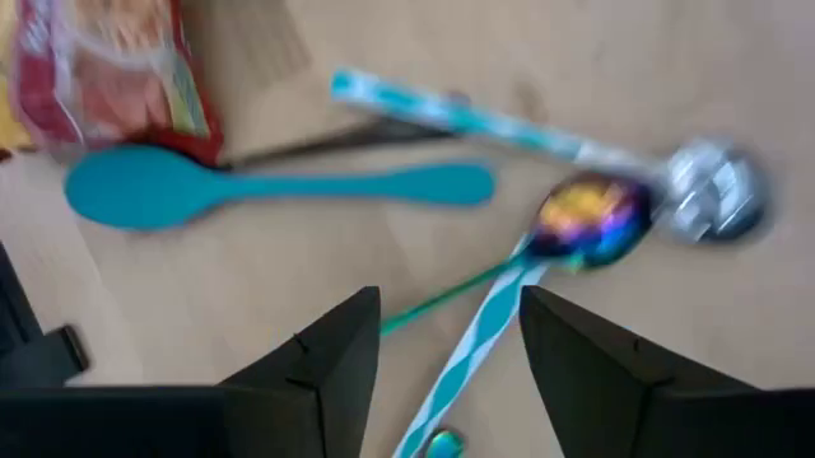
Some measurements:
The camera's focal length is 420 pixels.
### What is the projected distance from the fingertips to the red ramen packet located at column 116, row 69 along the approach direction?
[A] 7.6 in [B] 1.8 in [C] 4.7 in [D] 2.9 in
D

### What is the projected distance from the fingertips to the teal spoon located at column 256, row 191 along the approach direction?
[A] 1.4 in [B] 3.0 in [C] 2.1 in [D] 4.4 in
B

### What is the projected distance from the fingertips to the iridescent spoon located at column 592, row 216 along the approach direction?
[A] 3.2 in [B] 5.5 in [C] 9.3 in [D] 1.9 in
D

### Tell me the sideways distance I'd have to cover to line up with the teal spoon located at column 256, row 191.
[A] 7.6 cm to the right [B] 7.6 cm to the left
B

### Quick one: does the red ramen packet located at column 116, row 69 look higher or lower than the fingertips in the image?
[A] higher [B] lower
A

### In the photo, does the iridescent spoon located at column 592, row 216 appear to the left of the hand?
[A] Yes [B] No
B

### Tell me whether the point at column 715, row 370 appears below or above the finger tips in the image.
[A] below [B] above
A

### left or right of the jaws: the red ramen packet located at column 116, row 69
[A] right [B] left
B

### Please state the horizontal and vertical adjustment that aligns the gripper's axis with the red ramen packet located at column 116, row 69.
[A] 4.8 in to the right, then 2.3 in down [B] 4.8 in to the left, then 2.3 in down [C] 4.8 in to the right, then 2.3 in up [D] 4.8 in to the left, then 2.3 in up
D

